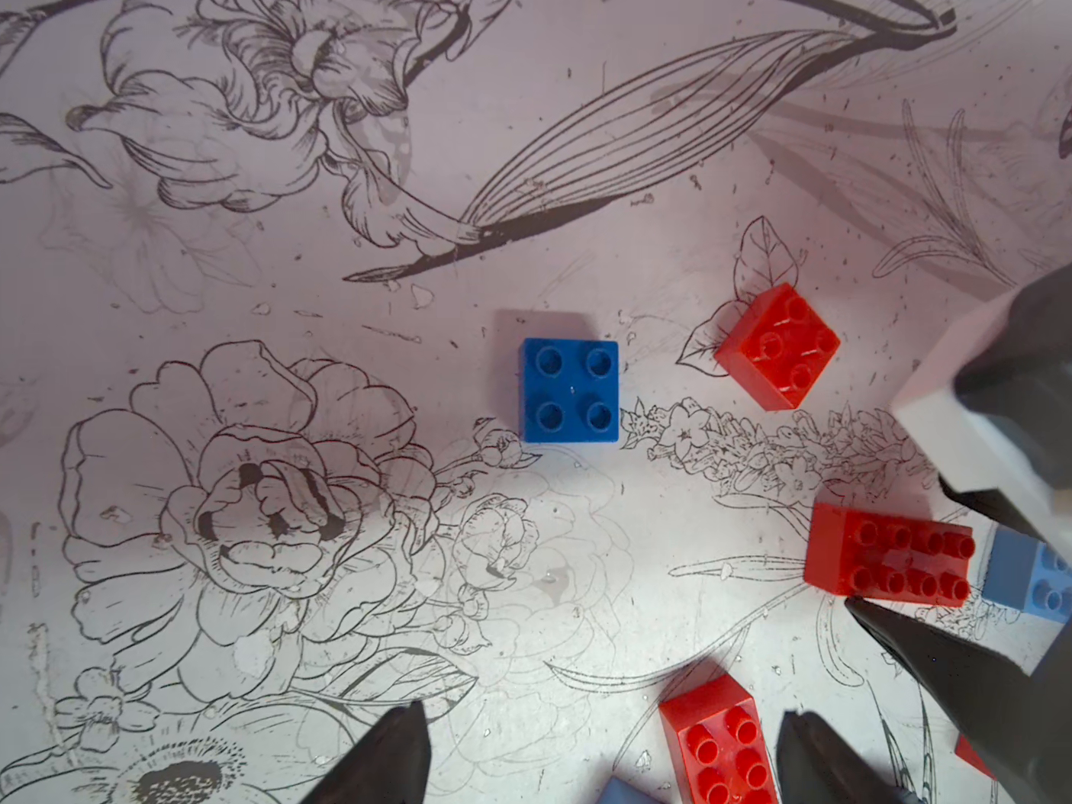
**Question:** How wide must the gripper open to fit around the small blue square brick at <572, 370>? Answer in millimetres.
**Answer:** 32

